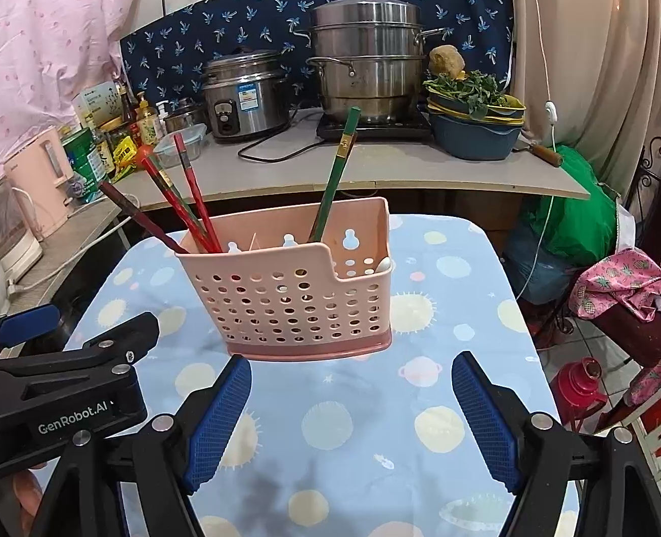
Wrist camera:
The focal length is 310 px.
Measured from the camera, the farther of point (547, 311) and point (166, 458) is point (547, 311).
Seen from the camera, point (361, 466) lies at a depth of 23.0cm.
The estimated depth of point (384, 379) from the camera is 29.4cm.
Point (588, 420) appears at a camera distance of 75.4cm.
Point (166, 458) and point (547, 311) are 127.4cm apart.
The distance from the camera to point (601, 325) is 63.2cm.
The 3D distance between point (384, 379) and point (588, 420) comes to 109.7cm.
